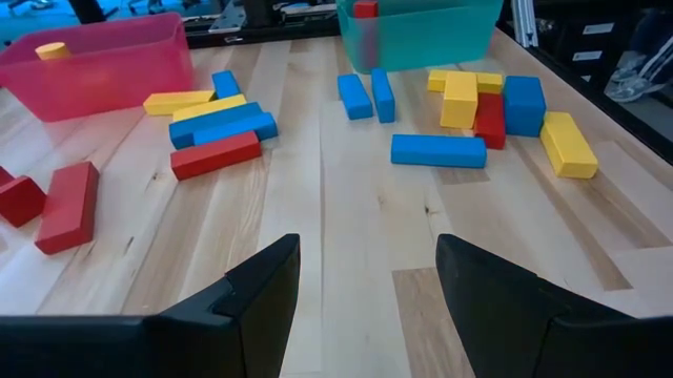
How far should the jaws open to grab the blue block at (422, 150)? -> It's about 1.0 inches across.
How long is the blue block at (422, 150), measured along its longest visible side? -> About 2.9 inches.
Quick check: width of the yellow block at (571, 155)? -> I'd say 1.1 inches.
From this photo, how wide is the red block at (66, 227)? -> About 1.5 inches, judging by the image.
